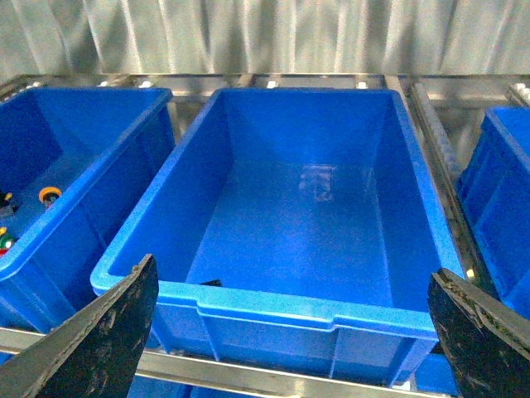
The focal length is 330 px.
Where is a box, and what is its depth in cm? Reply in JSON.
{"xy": [274, 303], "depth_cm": 28.8}
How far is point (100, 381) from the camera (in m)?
0.073
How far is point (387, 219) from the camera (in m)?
0.556
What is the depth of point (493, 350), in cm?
7.3
